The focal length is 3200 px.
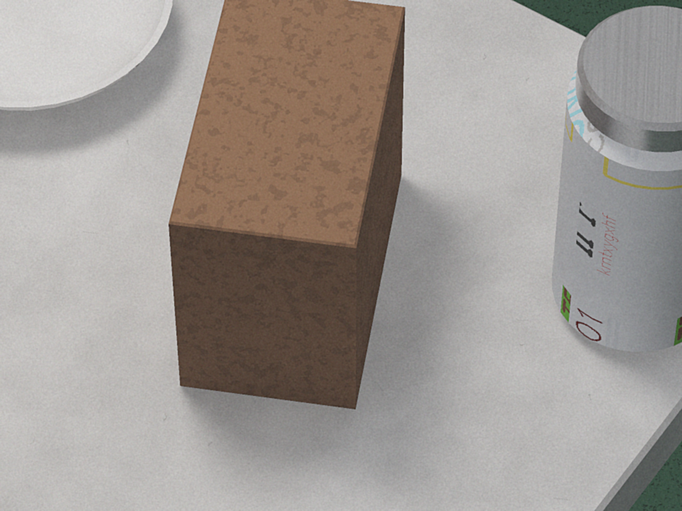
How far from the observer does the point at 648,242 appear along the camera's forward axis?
111.3 cm

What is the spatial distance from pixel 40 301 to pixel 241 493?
11.4 cm

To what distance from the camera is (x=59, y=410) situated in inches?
45.53

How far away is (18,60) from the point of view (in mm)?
1253

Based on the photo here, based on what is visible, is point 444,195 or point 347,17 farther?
point 444,195

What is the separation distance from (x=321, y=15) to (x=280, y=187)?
0.262ft

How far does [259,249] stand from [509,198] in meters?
0.158

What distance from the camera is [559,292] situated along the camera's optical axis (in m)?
1.169

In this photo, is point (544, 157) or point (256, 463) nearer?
point (256, 463)

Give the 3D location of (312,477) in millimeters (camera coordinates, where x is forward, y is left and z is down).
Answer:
(1138, 10, 79)

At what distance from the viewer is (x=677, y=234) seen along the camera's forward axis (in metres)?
1.111

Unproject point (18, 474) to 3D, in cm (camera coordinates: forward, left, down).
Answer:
(114.0, 11.5, 7.8)

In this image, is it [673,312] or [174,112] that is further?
[174,112]

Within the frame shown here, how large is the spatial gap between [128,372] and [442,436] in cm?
11.7

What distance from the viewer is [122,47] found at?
125.3 centimetres

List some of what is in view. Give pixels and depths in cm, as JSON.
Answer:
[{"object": "box", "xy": [288, 199], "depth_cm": 109.2}]

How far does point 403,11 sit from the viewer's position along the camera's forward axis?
1.145 metres

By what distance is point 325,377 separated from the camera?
114.3cm
